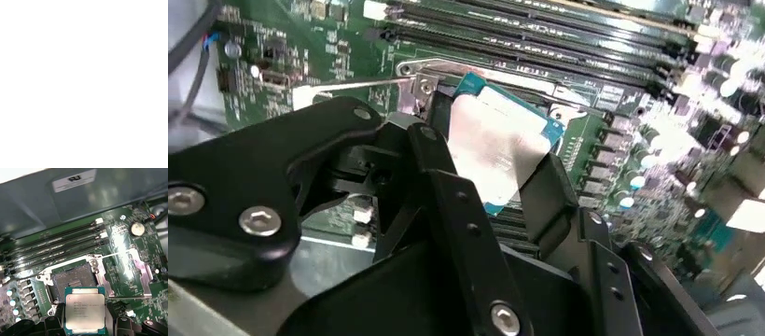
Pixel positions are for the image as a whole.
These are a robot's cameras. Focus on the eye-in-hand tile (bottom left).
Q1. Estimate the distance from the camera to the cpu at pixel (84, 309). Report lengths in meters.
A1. 0.151 meters

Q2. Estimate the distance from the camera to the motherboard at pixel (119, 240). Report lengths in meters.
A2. 0.211 meters

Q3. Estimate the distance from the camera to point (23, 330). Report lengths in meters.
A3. 0.090 meters

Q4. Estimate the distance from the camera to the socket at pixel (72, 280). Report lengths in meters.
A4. 0.201 meters

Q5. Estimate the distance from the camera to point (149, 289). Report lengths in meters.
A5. 0.212 meters

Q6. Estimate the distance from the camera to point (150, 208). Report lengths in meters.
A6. 0.233 meters

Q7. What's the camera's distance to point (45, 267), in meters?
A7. 0.201 meters

